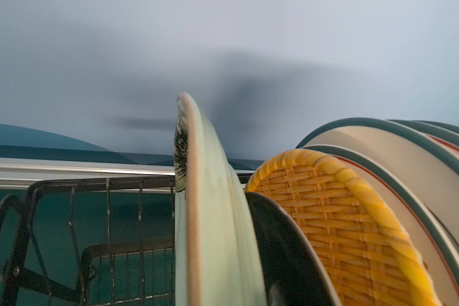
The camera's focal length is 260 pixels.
Can you confirm the jaws are lined up with the orange woven-pattern plate located at (352, 236) to within 0.02 m? (yes/no)
=> No
Along the direction of approach, how far does the orange woven-pattern plate located at (352, 236) lie ahead of the tips?
=> Approximately 0.033 m
